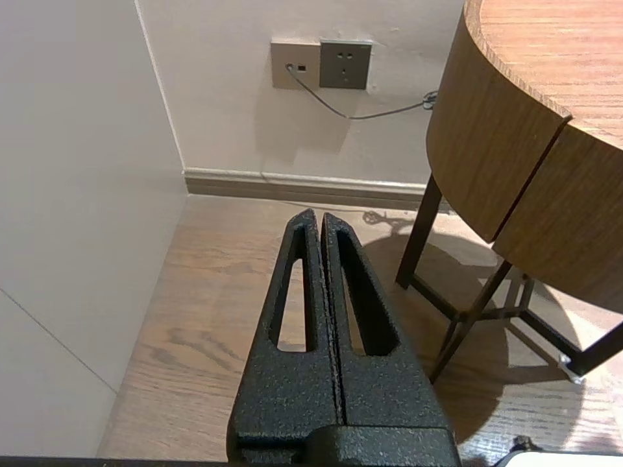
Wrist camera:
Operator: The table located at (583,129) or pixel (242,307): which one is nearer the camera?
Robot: the table located at (583,129)
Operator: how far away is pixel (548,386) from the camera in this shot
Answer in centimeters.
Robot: 78.4 centimeters
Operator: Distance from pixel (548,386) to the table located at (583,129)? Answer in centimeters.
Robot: 63.2 centimeters
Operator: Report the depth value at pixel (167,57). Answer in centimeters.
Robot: 74.9 centimeters
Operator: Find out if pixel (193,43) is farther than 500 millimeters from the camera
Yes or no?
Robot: yes
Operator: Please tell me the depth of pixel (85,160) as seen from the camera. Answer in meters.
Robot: 0.592 meters
